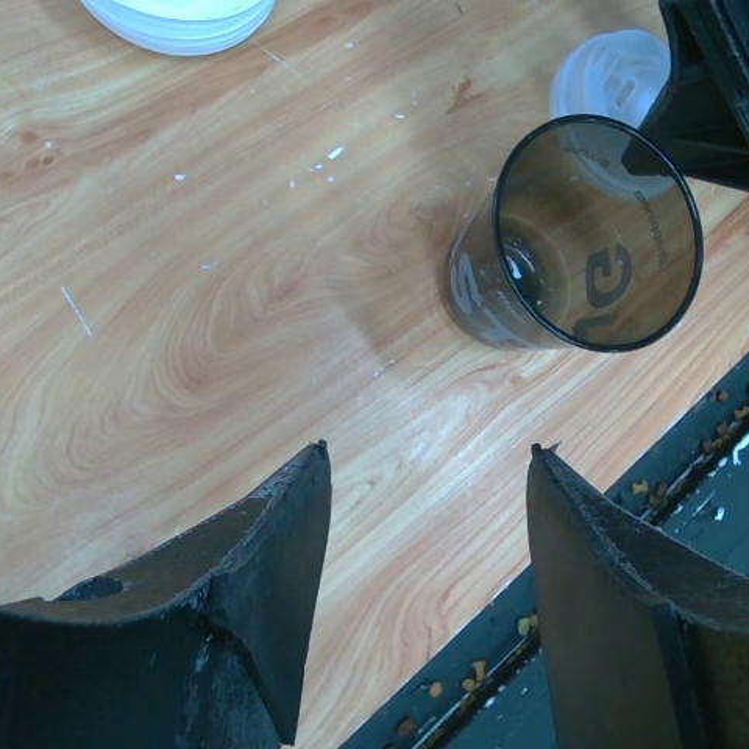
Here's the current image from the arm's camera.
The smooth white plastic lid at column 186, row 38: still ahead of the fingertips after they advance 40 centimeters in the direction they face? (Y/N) N
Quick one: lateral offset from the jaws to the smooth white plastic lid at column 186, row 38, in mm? That's 101 millimeters left.
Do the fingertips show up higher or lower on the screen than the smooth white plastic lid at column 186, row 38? In the image, the fingertips appear lower than the smooth white plastic lid at column 186, row 38.
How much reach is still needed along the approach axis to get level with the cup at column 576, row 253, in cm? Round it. 17 centimeters.
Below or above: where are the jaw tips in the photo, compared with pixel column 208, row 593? The jaw tips appear above pixel column 208, row 593 in the photo.
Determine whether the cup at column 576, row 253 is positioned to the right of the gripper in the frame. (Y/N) Y
